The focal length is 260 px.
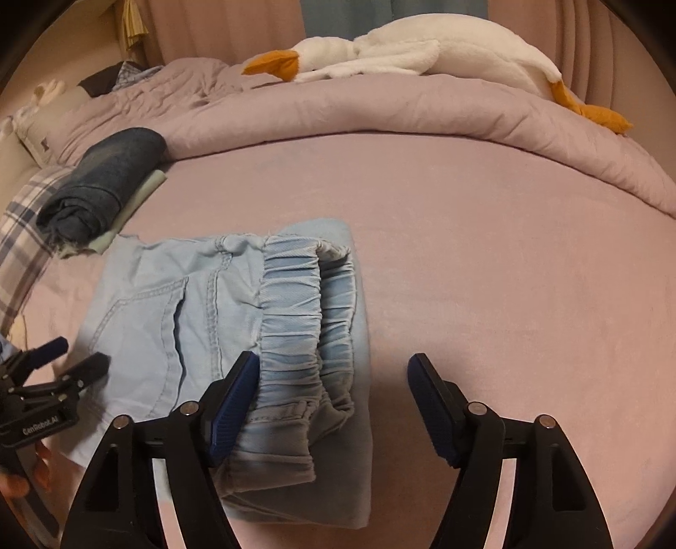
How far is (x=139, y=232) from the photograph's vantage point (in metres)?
0.26

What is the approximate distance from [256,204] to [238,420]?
0.698 feet

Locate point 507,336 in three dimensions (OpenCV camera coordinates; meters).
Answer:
(0.101, 0.028, 0.131)

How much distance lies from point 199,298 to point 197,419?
3.52 inches

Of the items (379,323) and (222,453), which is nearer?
(222,453)

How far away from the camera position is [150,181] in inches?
12.35

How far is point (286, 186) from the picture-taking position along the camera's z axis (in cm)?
25.3

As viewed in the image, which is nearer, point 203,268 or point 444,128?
point 203,268

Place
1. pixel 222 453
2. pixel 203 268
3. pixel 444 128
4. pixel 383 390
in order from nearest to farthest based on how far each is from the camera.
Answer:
pixel 222 453 → pixel 383 390 → pixel 203 268 → pixel 444 128

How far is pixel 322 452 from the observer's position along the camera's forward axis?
0.301 feet

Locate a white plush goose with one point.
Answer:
(423, 47)

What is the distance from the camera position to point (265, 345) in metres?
0.10

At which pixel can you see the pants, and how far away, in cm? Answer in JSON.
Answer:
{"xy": [169, 317], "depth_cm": 13.6}

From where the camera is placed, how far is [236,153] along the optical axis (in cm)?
34.1

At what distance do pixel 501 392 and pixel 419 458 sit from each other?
56mm

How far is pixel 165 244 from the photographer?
0.17 meters

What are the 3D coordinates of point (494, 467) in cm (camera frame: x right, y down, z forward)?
(3.9, 4.4, 4.5)

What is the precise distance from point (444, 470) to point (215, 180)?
371mm

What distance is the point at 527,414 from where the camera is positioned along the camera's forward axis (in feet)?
0.34

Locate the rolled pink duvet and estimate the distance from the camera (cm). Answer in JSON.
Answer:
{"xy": [380, 114], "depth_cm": 28.8}
